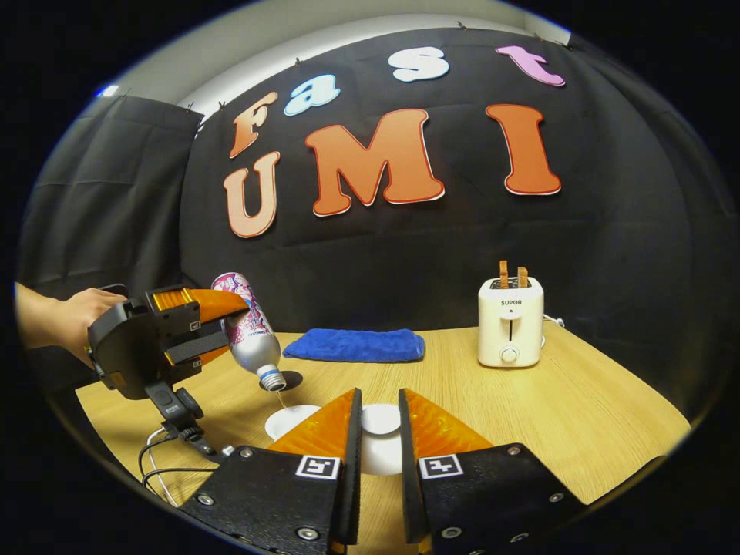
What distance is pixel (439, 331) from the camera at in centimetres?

61.8

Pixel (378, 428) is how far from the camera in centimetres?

10.6

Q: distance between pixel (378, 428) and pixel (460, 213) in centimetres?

54.0

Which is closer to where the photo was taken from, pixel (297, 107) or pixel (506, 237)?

pixel (506, 237)

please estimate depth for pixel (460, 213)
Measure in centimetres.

53.2

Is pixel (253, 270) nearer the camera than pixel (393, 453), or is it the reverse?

pixel (393, 453)

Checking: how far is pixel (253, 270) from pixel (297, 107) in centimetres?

69.5

